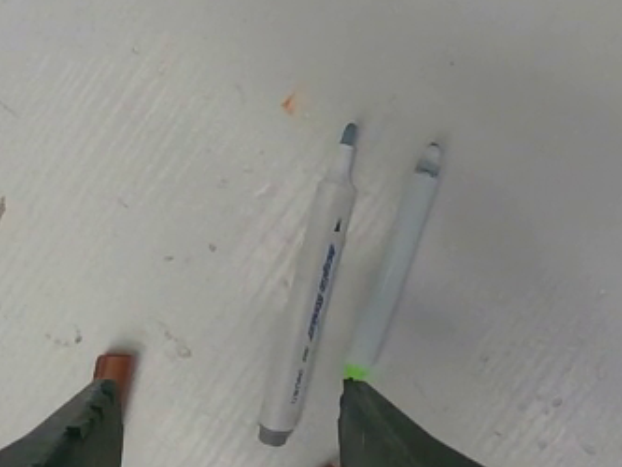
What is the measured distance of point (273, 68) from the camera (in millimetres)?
257

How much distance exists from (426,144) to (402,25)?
0.131ft

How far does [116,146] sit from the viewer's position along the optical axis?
0.264 metres

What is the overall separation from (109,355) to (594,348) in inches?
6.54

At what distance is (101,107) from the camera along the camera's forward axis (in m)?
0.265

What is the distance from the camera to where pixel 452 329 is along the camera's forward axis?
0.247 m

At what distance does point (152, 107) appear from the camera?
0.263m

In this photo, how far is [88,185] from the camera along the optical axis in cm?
26.6

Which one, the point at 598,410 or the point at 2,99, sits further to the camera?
the point at 2,99

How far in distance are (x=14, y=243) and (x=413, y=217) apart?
0.149 m

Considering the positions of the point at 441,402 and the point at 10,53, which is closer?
the point at 441,402

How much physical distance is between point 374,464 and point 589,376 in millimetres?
152

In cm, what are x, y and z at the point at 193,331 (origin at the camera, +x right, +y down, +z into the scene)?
(-4.3, 3.6, 26.0)

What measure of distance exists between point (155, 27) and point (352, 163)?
86 mm

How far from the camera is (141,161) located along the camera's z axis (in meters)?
0.263

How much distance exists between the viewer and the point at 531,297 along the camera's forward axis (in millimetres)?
244

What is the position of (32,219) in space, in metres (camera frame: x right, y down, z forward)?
(-0.105, -0.006, 0.269)

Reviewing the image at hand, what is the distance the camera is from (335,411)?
0.828ft

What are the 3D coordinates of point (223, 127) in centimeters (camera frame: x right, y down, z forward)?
(-3.1, -3.7, 25.9)

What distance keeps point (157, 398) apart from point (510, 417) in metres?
0.124
